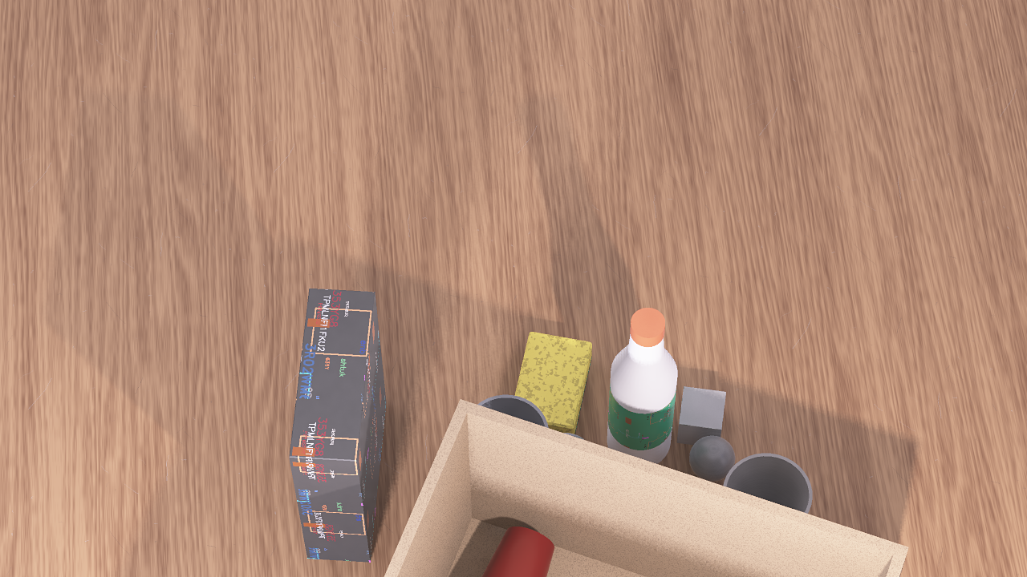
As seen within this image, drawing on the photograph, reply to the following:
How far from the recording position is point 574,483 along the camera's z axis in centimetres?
235.4

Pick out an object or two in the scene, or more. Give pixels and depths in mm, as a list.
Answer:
- ball (712, 458): 2487 mm
- sponge (555, 377): 2540 mm

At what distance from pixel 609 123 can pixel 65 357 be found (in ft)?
1.933

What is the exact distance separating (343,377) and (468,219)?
1.225 ft

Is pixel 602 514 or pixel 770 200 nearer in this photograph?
pixel 602 514

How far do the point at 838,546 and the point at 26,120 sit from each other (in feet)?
3.176

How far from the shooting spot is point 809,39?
2.764 meters

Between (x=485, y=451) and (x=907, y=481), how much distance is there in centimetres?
42.3

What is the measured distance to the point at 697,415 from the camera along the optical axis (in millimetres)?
2509

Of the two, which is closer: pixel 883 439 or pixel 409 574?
pixel 409 574

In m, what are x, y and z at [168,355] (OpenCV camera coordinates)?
(-0.331, 0.064, 2.589)

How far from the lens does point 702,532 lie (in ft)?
7.693

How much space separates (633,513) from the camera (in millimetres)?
2363

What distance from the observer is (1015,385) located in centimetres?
256.8

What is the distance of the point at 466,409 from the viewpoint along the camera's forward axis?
2.312 metres

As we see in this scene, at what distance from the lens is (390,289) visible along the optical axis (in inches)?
103.27

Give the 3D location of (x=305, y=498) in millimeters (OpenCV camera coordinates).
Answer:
(-183, 184, 2367)

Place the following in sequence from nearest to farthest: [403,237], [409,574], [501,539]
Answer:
[409,574], [501,539], [403,237]
